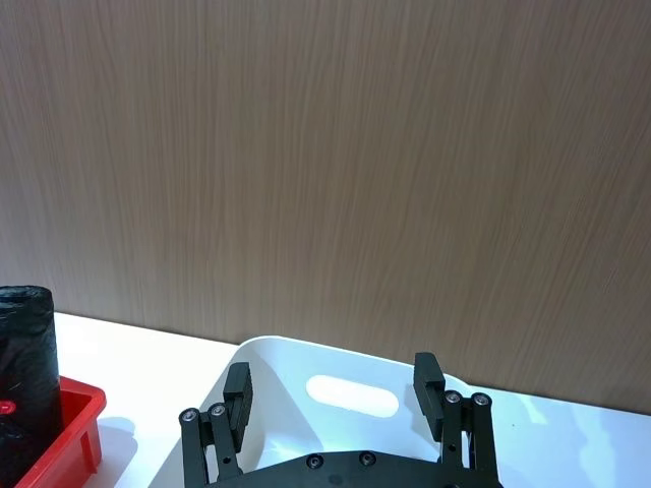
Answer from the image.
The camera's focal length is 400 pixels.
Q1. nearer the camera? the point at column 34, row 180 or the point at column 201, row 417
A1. the point at column 201, row 417

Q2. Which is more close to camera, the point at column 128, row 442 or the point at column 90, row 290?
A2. the point at column 128, row 442

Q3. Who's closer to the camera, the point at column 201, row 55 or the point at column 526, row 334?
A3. the point at column 201, row 55

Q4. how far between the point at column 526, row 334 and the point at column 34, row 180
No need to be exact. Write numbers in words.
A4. five hundred fifty-nine millimetres

